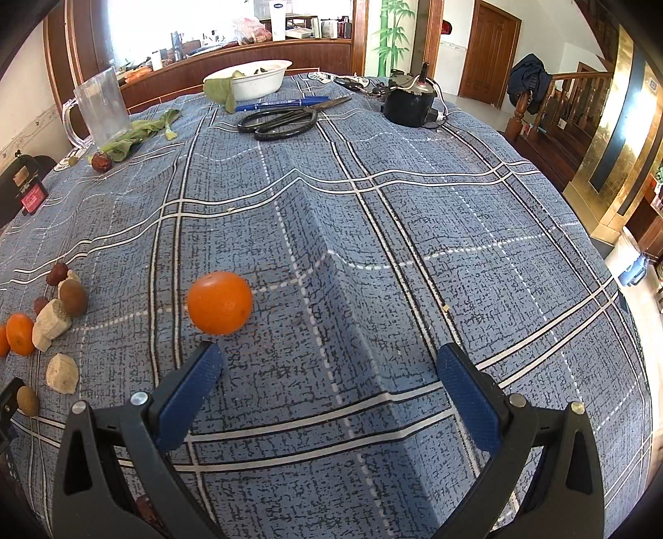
depth order the lone orange @ (219, 302) vs pixel (131, 185) - farther: pixel (131, 185)
depth to pixel (333, 336): 11.1 cm
camera depth of pixel (370, 316): 11.9 cm
true distance pixel (470, 160) to the lone orange @ (219, 302): 27.3 cm
